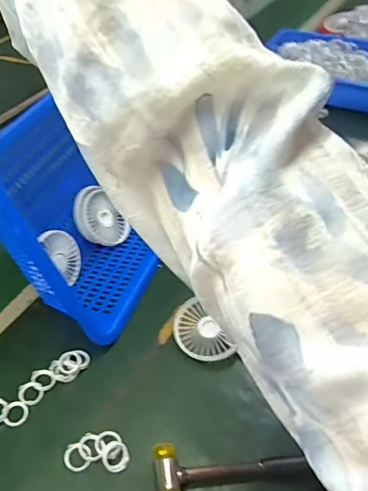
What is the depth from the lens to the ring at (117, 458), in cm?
46.6
